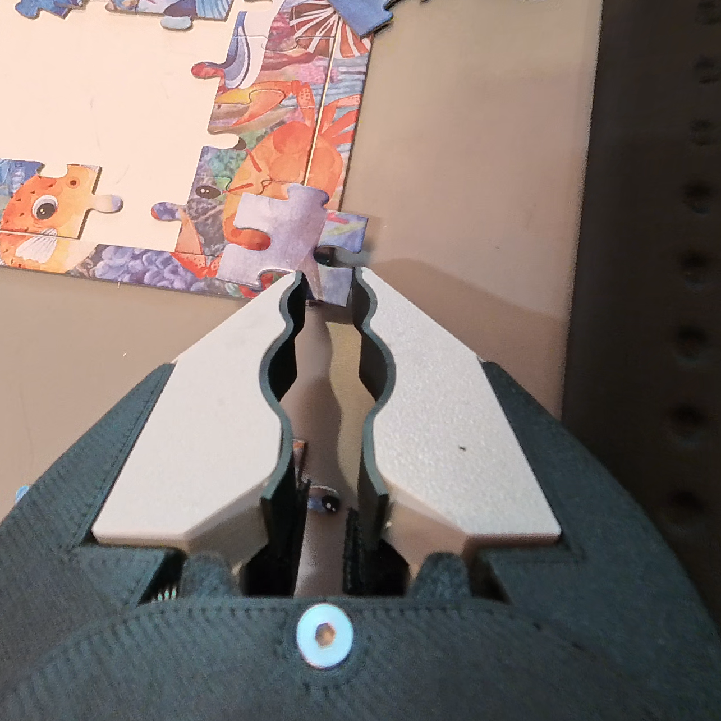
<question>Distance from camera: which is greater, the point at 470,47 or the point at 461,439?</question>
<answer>the point at 470,47</answer>
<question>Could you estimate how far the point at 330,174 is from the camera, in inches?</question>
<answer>6.7 in</answer>
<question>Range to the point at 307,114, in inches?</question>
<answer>6.9 in</answer>
